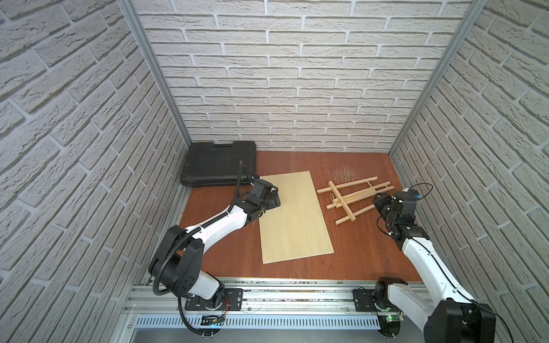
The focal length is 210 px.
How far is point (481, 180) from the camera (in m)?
0.698
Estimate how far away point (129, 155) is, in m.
0.738
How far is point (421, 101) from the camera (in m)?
0.976
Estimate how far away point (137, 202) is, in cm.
79.0
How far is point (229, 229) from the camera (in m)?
0.563
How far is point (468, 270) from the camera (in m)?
0.754
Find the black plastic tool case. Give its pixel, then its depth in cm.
(208, 165), 107.3 cm
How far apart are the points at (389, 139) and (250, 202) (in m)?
0.936
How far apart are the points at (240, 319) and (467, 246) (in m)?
0.855
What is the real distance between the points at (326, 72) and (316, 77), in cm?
4.8
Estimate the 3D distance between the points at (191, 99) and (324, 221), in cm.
86.3
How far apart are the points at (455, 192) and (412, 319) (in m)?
0.529
